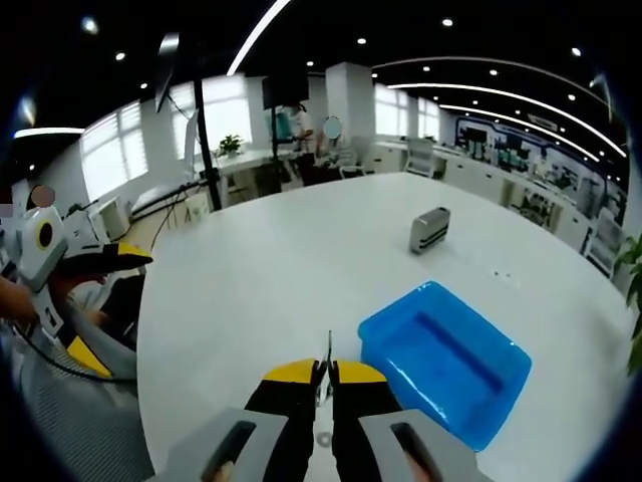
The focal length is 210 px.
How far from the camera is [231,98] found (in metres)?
3.004

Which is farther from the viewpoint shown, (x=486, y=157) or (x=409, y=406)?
(x=486, y=157)

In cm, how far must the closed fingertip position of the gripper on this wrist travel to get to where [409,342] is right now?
13.7

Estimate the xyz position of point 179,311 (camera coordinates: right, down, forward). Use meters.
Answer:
(-0.223, 0.083, 0.266)

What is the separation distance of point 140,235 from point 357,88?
457.4cm

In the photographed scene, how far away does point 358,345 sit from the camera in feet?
0.737

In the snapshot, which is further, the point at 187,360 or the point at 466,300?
the point at 466,300

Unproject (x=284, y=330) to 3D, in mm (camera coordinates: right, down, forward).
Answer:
(-48, 89, 246)

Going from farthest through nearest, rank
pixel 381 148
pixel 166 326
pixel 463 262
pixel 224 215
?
1. pixel 381 148
2. pixel 224 215
3. pixel 463 262
4. pixel 166 326

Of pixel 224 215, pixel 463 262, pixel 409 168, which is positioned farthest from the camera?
pixel 409 168

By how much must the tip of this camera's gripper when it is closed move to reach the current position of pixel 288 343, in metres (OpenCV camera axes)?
(-0.045, 0.038, 0.105)

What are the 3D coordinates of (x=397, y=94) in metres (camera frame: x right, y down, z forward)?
(2.044, -4.495, 4.312)

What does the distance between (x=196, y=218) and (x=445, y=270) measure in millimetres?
624

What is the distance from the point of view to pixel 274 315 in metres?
0.267

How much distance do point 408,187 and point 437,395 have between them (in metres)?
0.754

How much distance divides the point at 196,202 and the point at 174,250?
16.4 centimetres

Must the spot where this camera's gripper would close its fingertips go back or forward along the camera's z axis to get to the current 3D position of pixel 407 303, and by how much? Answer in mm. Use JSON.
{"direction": "forward", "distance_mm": 90}

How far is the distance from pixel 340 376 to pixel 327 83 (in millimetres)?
4705

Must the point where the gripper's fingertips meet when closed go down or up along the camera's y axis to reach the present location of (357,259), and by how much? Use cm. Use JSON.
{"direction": "up", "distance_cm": 5.9}

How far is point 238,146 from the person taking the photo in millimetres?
2566

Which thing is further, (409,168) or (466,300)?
(409,168)

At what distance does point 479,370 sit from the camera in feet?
0.547

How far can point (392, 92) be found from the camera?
13.856ft

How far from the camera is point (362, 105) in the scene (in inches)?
132.52

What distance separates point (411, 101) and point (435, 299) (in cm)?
679.5

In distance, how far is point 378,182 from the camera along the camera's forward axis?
2.623 feet

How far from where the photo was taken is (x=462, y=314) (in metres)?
0.194
